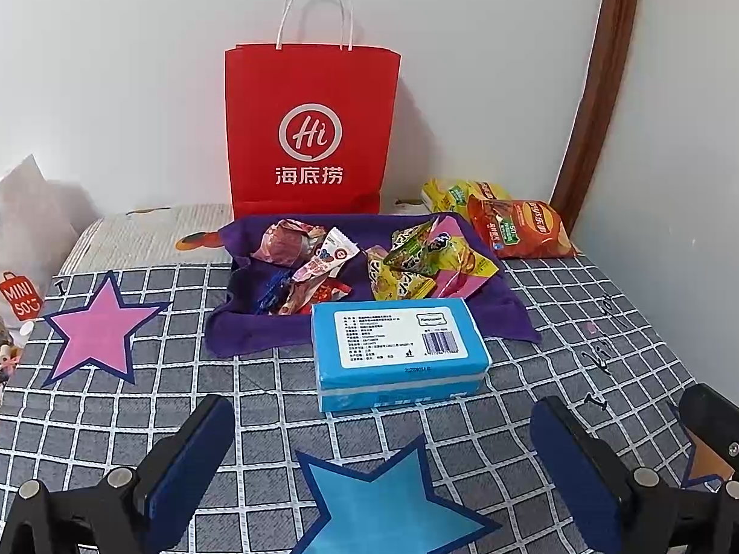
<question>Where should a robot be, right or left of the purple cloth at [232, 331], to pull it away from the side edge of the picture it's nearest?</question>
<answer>Right.</answer>
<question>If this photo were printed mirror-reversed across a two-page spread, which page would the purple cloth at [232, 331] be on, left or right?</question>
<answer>Right.</answer>
